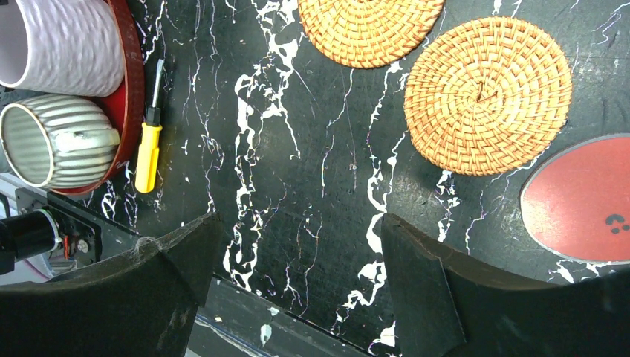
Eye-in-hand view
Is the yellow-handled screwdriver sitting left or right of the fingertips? left
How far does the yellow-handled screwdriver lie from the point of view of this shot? 330 mm
